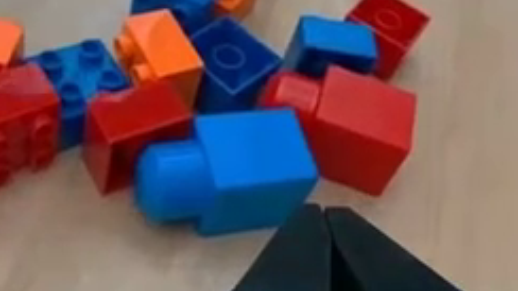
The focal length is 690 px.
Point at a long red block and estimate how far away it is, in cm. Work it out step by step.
Pixel: (355, 109)
Opposite edges: (264, 95), (409, 151)
Apparent size = √((409 - 264)² + (151 - 95)²) = 155 px
Physical size ≈ 5.8 cm
Distance from the camera = focal length · physical size / apparent size = 690 · 5.8 / 155 = 25.8 cm
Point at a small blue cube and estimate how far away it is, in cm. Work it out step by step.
Pixel: (330, 43)
Opposite edges: (291, 42), (376, 57)
Apparent size = √((376 - 291)² + (57 - 42)²) = 86 px
Physical size ≈ 3.6 cm
Distance from the camera = focal length · physical size / apparent size = 690 · 3.6 / 86 = 28.9 cm
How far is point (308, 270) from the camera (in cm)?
7.9
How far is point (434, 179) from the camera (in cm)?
29.0
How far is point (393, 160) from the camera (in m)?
0.260
